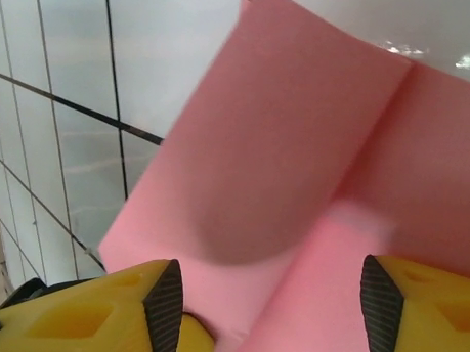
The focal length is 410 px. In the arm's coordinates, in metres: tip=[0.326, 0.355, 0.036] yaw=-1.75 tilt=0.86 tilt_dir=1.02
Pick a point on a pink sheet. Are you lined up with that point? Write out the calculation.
Pink sheet: at (307, 125)
Going straight down, the gripper lands at: (330, 247)
Error right in the image ≈ 0.002 m
Error up in the image ≈ 0.035 m
Image right, in the arm's axes = (cos(yaw), sin(yaw)) = (cos(-1.75), sin(-1.75)) = (-0.178, -0.984)
Image up, in the arm's axes = (-sin(yaw), cos(yaw)) = (0.984, -0.178)
Move = error right × image right + error up × image up = 0.002 × (-0.178, -0.984) + 0.035 × (0.984, -0.178) = (0.034, -0.008) m
Goal = tip + move = (0.326, 0.355) + (0.034, -0.008) = (0.360, 0.347) m
Distance to move = √(0.034² + (-0.008)²) = 0.035 m
Lined up (within 0.02 m)? 0.035 ≥ 0.02, so no
